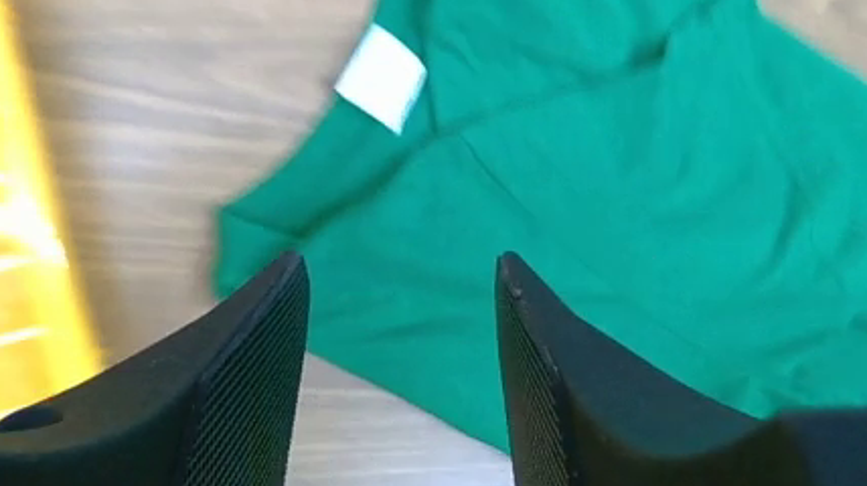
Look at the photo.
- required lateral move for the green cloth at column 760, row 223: right
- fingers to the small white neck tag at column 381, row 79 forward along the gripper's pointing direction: 151mm
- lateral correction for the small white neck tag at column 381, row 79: left
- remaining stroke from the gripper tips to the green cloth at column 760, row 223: 132mm
